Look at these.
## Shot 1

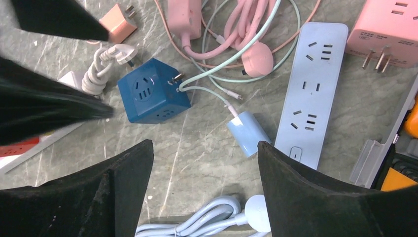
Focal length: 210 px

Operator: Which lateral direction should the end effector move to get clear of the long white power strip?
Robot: left
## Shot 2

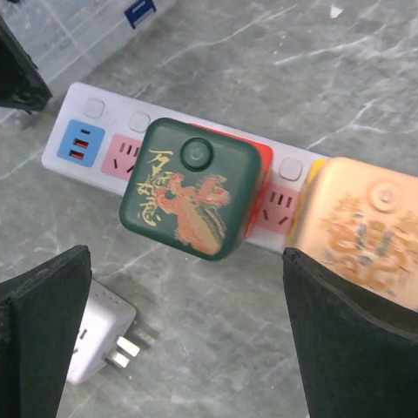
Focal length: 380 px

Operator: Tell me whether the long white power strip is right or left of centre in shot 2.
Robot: left
